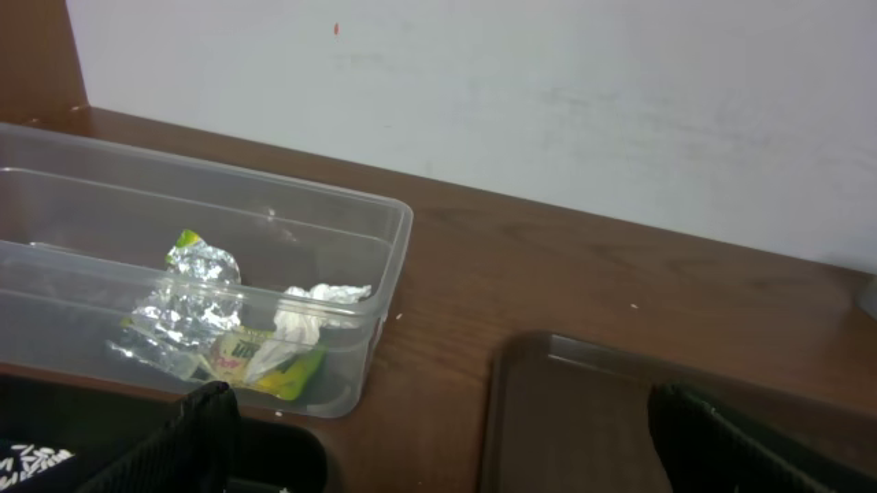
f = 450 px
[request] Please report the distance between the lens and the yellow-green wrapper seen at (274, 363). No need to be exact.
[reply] 0.26 m.
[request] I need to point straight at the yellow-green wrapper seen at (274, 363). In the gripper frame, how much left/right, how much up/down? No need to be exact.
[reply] 0.10 m to the left and 0.11 m down.
